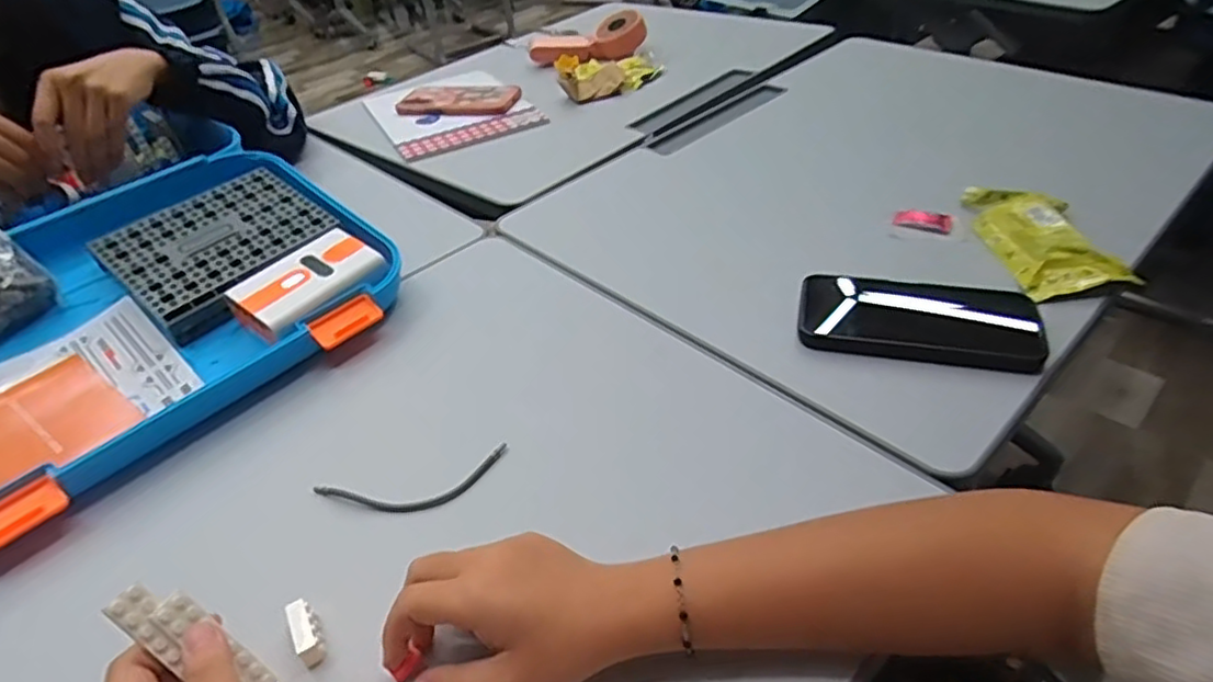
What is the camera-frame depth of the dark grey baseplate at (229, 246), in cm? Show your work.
Edge pixels: (138, 301), (285, 179)
Physical size across the line of sight ≈ 17.6 cm
Size in the image = √((285 - 138)² + (301 - 179)²) = 191 px
Focal length ≈ 690 px
Distance = focal length × physical size / size in the image = 690 × 17.6 / 191 = 63.6 cm
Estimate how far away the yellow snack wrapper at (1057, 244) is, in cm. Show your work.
Edge pixels: (961, 197), (1143, 283)
Physical size across the line of sight ≈ 18.1 cm
Size in the image = √((1143 - 961)² + (283 - 197)²) = 201 px
Distance = focal length × physical size / size in the image = 690 × 18.1 / 201 = 62.1 cm
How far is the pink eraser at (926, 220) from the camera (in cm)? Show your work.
Edge pixels: (894, 216), (953, 225)
Physical size across the line of sight ≈ 5.7 cm
Size in the image = √((953 - 894)² + (225 - 216)²) = 60 px
Distance = focal length × physical size / size in the image = 690 × 5.7 / 60 = 65.5 cm
